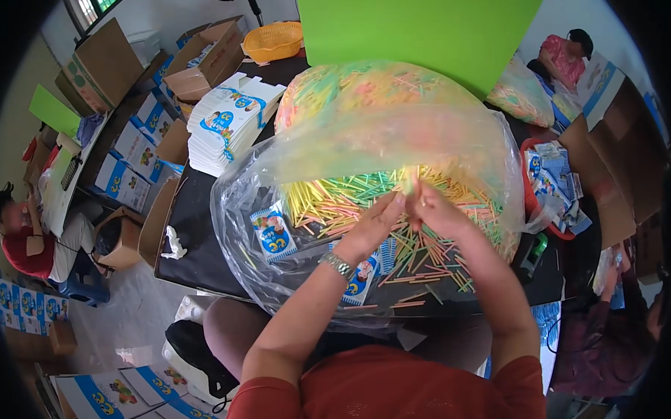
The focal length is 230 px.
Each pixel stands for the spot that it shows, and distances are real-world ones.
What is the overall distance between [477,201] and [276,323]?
0.453 m

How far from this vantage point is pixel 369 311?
38.1 cm

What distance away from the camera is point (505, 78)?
538 millimetres

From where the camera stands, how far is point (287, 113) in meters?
0.457

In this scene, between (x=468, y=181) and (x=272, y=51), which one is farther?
(x=272, y=51)

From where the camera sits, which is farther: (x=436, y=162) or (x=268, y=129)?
(x=268, y=129)

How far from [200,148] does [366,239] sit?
483 millimetres

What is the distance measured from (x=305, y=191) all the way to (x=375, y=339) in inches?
18.74

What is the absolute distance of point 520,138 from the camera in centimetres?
58.4

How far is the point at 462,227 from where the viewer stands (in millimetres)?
299

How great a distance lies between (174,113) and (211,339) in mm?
1913

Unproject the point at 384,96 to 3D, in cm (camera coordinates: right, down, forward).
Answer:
(10.5, -24.1, 43.3)

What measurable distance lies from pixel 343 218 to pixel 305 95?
27.3 centimetres

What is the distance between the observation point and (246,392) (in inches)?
7.45

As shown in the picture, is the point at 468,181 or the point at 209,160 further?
the point at 209,160

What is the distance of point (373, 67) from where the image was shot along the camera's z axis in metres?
0.449

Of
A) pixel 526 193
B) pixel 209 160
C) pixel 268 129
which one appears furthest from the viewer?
pixel 268 129

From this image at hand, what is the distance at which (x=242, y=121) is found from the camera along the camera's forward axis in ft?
1.699

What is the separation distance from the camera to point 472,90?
0.544 metres

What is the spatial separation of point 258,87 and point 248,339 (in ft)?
2.056

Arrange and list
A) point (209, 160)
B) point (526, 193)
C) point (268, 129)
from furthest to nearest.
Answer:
point (268, 129), point (209, 160), point (526, 193)

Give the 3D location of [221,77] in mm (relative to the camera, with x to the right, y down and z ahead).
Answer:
(-527, -625, 837)

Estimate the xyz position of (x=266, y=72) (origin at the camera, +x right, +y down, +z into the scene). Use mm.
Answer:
(-306, -620, 857)
